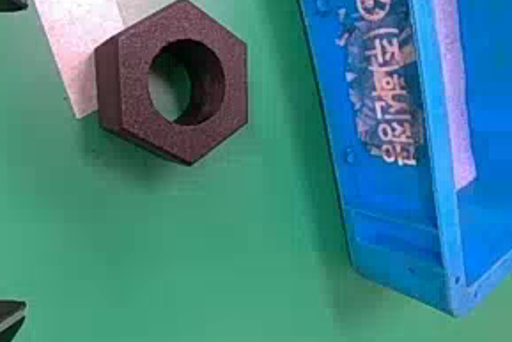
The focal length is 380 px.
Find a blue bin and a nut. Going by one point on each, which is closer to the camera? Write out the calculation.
Blue bin: at (443, 234), depth ≈ 27.3 cm
Nut: at (179, 32), depth ≈ 22.0 cm
Compare the depths: 22.0 < 27.3
Closer to the camera: nut
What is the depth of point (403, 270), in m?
0.322
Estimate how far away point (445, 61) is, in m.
0.407
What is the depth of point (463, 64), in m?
0.421
